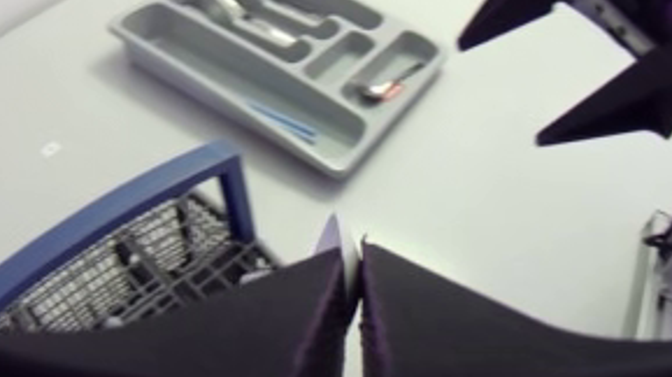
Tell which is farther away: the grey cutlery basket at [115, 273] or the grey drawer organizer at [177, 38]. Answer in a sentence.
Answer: Depth comparison of the grey cutlery basket at [115, 273] and the grey drawer organizer at [177, 38]: the farther is the grey drawer organizer.
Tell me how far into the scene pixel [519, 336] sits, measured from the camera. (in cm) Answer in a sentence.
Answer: Looking through the camera, pixel [519, 336] is about 5.3 cm away.
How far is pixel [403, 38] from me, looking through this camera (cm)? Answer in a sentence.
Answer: The camera sees pixel [403, 38] at a depth of 68.7 cm.
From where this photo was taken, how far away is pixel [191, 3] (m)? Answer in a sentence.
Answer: The camera sees pixel [191, 3] at a depth of 0.687 m.
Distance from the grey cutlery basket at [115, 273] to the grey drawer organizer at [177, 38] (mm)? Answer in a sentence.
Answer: The grey drawer organizer at [177, 38] and the grey cutlery basket at [115, 273] sit about 424 mm from each other.
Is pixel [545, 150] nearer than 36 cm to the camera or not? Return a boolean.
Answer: False
